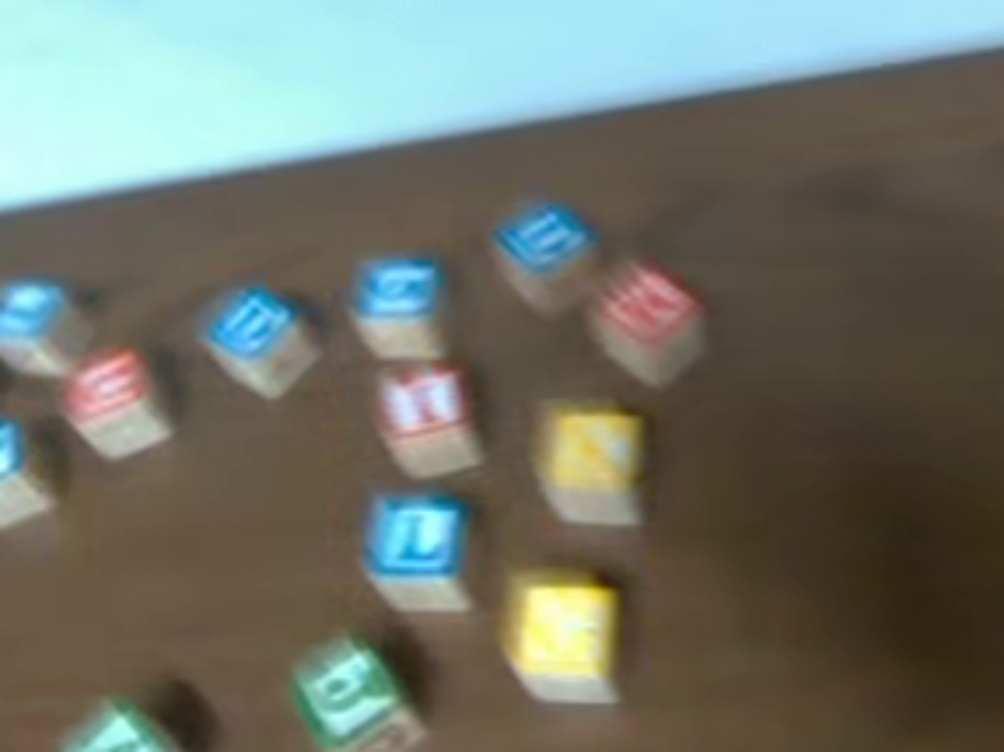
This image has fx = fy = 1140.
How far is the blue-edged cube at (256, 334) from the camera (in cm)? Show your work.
True span ≈ 4.9 cm
Edge pixels: (221, 299), (297, 376)
Apparent span = √((297 − 221)² + (376 − 299)²) = 108 px
Distance = focal length × true span / apparent span = 1140 × 4.9 / 108 = 51.7 cm
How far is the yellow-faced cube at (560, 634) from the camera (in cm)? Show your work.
True span ≈ 4.4 cm
Edge pixels: (558, 701), (563, 575)
Apparent span = √((563 − 558)² + (701 − 575)²) = 126 px
Distance = focal length × true span / apparent span = 1140 × 4.4 / 126 = 39.8 cm
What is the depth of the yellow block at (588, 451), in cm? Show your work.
True span ≈ 3.3 cm
Edge pixels: (550, 451), (638, 451)
Apparent span = 638 − 550 = 88 px
Distance = focal length × true span / apparent span = 1140 × 3.3 / 88 = 42.8 cm
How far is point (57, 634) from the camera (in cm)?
45.4
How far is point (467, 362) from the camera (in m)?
0.502
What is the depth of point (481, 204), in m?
0.561
